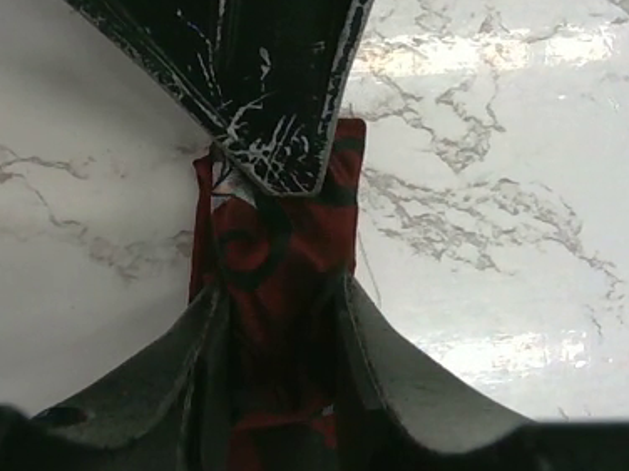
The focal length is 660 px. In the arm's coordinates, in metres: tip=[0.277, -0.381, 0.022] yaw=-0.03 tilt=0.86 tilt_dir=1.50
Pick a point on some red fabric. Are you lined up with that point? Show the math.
Red fabric: pixel (275, 251)
Spot straight below the gripper: (283, 292)
Error right in the image ≈ -0.001 m
Error up in the image ≈ 0.011 m
Image right, in the arm's axes = (cos(yaw), sin(yaw)) = (cos(-0.03), sin(-0.03)) = (1.000, -0.030)
Image up, in the arm's axes = (-sin(yaw), cos(yaw)) = (0.030, 1.000)
Move = error right × image right + error up × image up = -0.001 × (1.000, -0.030) + 0.011 × (0.030, 1.000) = (-0.001, 0.011) m
New position = tip + move = (0.277, -0.381) + (-0.001, 0.011) = (0.276, -0.370) m
Length of the move = √((-0.001)² + 0.011²) = 0.011 m
Lined up (within 0.02 m)? 0.011 < 0.02, so yes
